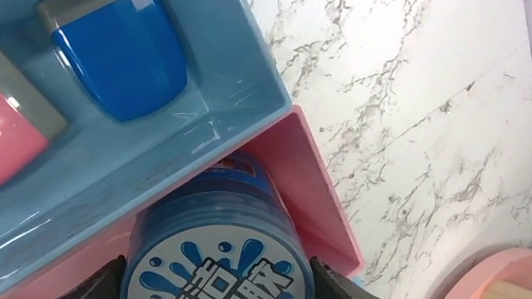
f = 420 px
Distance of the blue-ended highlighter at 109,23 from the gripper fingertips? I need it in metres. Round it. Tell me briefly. About 0.10 m.
